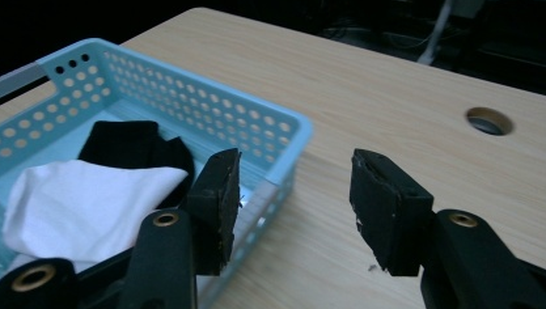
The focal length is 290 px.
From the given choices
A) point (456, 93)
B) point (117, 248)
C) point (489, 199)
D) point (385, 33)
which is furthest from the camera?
point (385, 33)

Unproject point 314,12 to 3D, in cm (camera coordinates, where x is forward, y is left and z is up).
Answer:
(166.1, -24.6, 83.4)

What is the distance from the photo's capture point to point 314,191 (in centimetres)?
27.0

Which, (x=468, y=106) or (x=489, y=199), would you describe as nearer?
(x=489, y=199)

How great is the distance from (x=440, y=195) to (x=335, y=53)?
10.50 inches

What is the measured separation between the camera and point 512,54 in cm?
78.2

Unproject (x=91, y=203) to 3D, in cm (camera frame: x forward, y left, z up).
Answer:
(23.0, 14.9, -4.0)

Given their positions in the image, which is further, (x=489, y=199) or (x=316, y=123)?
(x=316, y=123)

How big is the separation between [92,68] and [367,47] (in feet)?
5.17

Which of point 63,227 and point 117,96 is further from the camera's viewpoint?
point 117,96

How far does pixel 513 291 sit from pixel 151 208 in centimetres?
22.1

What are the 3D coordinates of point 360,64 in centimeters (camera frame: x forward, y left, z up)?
(41.2, -12.7, 13.0)

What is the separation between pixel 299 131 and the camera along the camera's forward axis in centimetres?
20.7

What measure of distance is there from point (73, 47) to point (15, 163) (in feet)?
0.46

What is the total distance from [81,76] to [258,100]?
0.770ft

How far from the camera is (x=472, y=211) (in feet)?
0.82

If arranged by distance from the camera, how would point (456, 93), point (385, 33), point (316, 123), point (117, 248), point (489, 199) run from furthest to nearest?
point (385, 33) → point (456, 93) → point (316, 123) → point (489, 199) → point (117, 248)

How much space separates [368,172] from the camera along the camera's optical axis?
3.35 inches

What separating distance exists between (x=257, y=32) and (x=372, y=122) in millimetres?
277

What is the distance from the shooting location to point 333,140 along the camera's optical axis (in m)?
0.31

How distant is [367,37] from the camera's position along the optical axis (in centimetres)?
171.3

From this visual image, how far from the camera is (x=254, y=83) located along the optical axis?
1.280 feet

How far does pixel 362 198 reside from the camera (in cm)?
9.0
